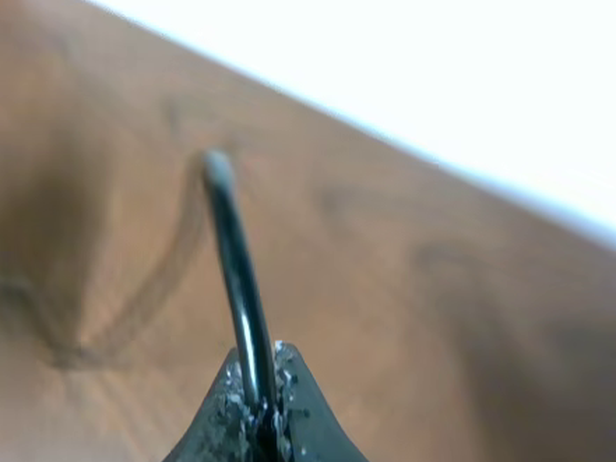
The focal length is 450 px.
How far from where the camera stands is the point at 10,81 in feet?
1.572

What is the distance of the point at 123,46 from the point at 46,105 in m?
0.119

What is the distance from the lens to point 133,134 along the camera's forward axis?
431 millimetres

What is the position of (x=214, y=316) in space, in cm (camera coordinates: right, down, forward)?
(-6.9, 6.2, 32.5)

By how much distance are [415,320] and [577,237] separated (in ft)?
0.486

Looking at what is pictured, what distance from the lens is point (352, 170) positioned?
1.333 ft

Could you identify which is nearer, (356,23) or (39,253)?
(39,253)

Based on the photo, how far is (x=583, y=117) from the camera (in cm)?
33.6

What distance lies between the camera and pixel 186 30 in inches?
20.65

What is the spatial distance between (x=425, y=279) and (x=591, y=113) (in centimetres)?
15.8

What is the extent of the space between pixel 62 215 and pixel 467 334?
0.338 m

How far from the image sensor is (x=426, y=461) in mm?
279

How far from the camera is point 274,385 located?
8.0 centimetres

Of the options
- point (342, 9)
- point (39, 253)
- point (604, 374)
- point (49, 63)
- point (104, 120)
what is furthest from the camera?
point (49, 63)

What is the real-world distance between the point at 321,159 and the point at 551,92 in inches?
7.00

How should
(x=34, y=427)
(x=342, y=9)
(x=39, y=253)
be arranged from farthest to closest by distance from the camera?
(x=342, y=9)
(x=39, y=253)
(x=34, y=427)

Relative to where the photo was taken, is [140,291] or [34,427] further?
[140,291]

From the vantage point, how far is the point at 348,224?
0.375m

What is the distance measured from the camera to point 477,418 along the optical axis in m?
0.294

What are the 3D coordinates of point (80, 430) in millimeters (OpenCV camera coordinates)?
(-148, 130, 278)

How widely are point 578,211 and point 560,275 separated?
66 mm

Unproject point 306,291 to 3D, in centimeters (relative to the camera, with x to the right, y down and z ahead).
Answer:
(-0.2, 4.5, 34.0)
